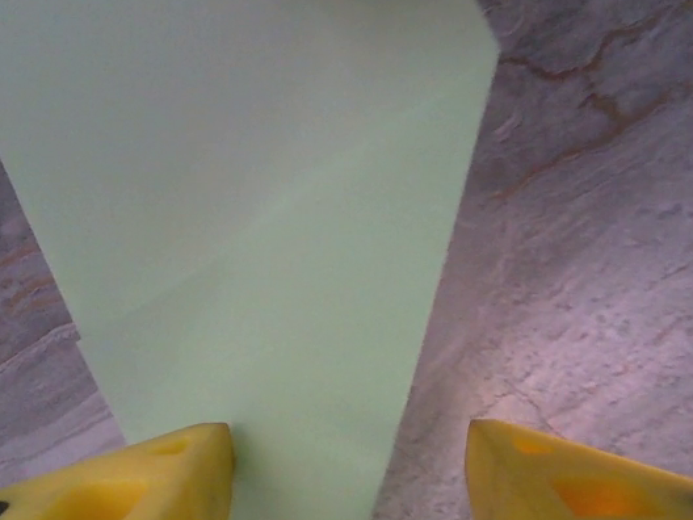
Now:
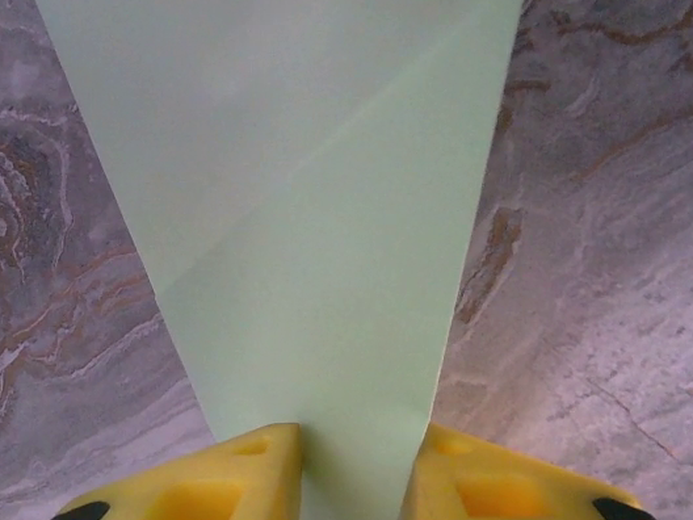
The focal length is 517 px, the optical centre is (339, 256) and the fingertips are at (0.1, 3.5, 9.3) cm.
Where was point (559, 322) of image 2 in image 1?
[482, 328]
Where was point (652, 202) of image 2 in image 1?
[563, 222]
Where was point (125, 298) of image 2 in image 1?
[42, 298]
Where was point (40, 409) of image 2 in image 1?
out of view
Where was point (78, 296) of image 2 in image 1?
out of view
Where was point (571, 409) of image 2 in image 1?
[490, 407]
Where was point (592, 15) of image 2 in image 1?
[518, 50]
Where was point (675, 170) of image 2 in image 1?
[582, 194]
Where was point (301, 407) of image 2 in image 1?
[233, 412]
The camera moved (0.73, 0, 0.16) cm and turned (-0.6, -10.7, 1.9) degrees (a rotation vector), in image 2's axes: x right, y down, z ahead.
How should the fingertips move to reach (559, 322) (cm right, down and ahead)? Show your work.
Same point in image 1: (482, 328)
Lens distortion: small
With the camera's turn undone = (482, 328) rotated by (0.6, 10.7, -1.9) degrees = (595, 321)
Parallax in x = 595 − 559 = 36 px
Pixels from centre = 595 − 339 = 256 px
Depth = (focal length × move right − pixels from centre × move ahead) / parallax = (517 × 0.73 − 256 × 0.16) / 36 = (377.41 − 40.96) / 36 = 336.45 / 36 = 9.3 cm
Right of the camera = (x − centre x) × depth / focal length = (559 − 339) × 9.3 / 517 = 4.0 cm
Down from the camera = (y − centre y) × depth / focal length = (322 − 256) × 9.3 / 517 = 1.2 cm
Offset = (right, down, depth) − fingertips = (4.0, 1.2, 9.3) − (0.1, 3.5, 9.3) = (3.9, -2.3, 0.0) cm
Between the fingers? no
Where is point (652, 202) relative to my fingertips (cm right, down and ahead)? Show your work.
Same point in image 1: (563, 222)
Lens distortion: small
With the camera's turn undone = (563, 222) rotated by (0.6, 10.7, -1.9) degrees = (688, 203)
Parallax in x = 688 − 652 = 36 px
Pixels from centre = 688 − 339 = 349 px
Depth = (focal length × move right − pixels from centre × move ahead) / parallax = (517 × 0.73 − 349 × 0.16) / 36 = (377.41 − 55.84) / 36 = 321.57 / 36 = 8.9 cm
Right of the camera = (x − centre x) × depth / focal length = (652 − 339) × 8.9 / 517 = 5.4 cm
Down from the camera = (y − centre y) × depth / focal length = (202 − 256) × 8.9 / 517 = -0.9 cm
Offset = (right, down, depth) − fingertips = (5.4, -0.9, 8.9) − (0.1, 3.5, 9.3) = (5.3, -4.4, -0.4) cm
Between the fingers? no
